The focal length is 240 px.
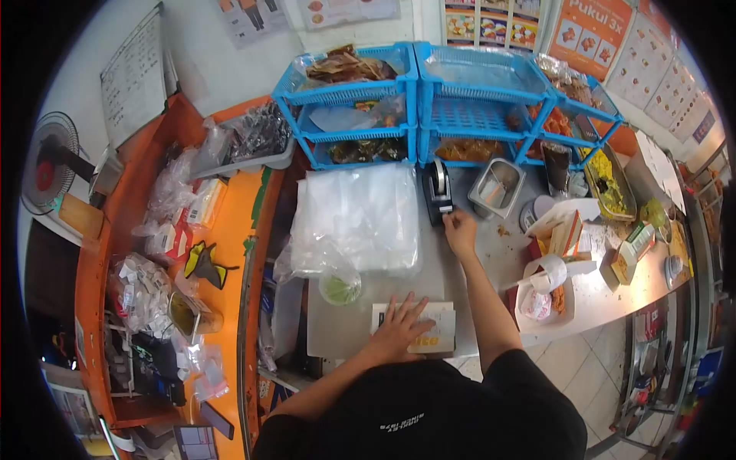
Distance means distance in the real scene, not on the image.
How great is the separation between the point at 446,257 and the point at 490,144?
0.391 m

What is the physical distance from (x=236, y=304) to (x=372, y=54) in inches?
31.16

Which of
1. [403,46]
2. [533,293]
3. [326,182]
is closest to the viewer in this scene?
[403,46]

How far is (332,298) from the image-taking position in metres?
0.482

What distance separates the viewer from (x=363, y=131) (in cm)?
52.7

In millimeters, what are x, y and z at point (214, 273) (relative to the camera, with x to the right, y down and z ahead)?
(-529, 108, 616)

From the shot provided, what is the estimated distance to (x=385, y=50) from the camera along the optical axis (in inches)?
17.52

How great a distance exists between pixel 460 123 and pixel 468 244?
334mm

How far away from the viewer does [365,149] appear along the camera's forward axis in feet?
2.236

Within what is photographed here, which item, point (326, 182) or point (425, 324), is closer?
point (425, 324)

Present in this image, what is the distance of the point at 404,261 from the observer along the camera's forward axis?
1.769ft

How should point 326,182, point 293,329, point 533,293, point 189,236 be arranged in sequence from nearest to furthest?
1. point 533,293
2. point 326,182
3. point 189,236
4. point 293,329

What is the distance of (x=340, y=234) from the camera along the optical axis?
597 millimetres

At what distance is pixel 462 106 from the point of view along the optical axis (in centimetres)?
55.9

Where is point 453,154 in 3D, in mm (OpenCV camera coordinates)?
(222, -256, 660)

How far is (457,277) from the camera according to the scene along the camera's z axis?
24.57 inches

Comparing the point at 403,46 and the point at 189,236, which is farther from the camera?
the point at 189,236

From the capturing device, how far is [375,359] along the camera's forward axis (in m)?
0.417

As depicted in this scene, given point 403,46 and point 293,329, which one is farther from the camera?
point 293,329

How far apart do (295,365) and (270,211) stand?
1061mm

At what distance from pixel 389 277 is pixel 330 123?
43.9 cm

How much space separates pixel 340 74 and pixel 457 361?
1.436m

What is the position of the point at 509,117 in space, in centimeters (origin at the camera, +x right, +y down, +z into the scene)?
(36.4, -34.4, 52.5)
